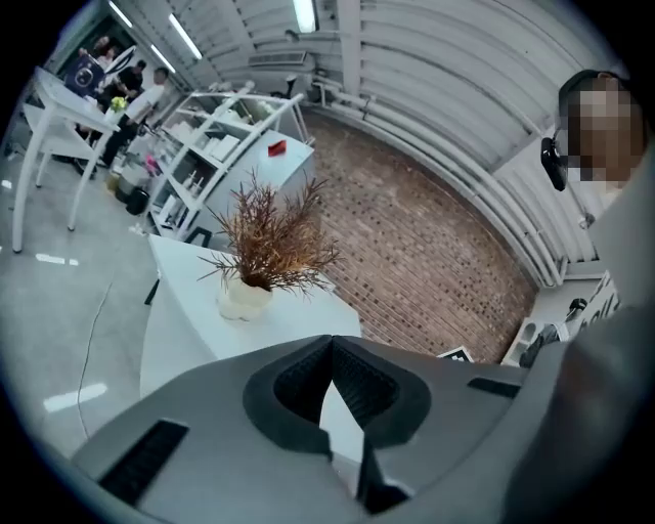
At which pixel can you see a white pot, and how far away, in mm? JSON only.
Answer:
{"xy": [247, 300], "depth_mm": 259}

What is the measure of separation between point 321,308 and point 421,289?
125.0cm

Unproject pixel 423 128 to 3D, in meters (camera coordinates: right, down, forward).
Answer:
(0.950, -1.344, 1.171)

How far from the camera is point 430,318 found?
56.97 inches

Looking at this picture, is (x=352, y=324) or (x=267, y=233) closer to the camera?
(x=267, y=233)

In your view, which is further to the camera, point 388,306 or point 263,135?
point 388,306

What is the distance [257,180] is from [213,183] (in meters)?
0.431

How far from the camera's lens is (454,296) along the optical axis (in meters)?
1.441

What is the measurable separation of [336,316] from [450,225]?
168.7 centimetres

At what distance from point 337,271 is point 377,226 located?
0.637 meters

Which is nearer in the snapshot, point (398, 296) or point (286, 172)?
point (286, 172)

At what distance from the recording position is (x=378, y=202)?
1.613 meters

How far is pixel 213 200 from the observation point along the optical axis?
1.088 metres

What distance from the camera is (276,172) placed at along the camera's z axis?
3.460ft

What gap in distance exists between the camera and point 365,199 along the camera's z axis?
1628 mm

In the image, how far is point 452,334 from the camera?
4.598ft

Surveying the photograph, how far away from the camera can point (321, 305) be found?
791 millimetres

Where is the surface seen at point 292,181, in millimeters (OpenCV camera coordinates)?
(-304, -607, 1128)
